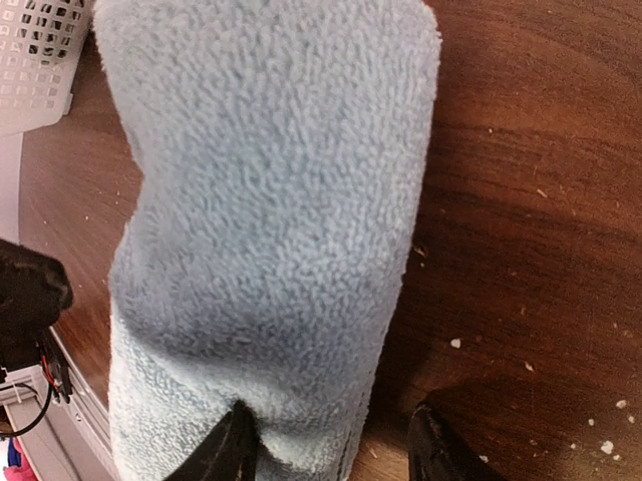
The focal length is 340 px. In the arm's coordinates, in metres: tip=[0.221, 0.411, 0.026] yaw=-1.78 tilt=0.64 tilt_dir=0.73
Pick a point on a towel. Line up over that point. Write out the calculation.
Towel: pixel (277, 115)
Where the gripper would land: (331, 420)
Gap right in the image ≈ 0.008 m (measured in the arm's xy plane; from this camera angle, the point appears left of the landing spot)
Gap up in the image ≈ 0.079 m
Image right, in the arm's axes = (cos(yaw), sin(yaw)) = (cos(-1.78), sin(-1.78)) = (-0.208, -0.978)
Image up, in the arm's axes = (-sin(yaw), cos(yaw)) = (0.978, -0.208)
Move = gap right · image right + gap up · image up = 0.008 · (-0.208, -0.978) + 0.079 · (0.978, -0.208) = (0.076, -0.024) m
Goal = tip + move = (0.221, 0.411) + (0.076, -0.024) = (0.297, 0.387) m
Length of the move = √(0.076² + (-0.024)²) = 0.080 m
Lined up to begin with (within 0.02 m)? 0.080 ≥ 0.02, so no
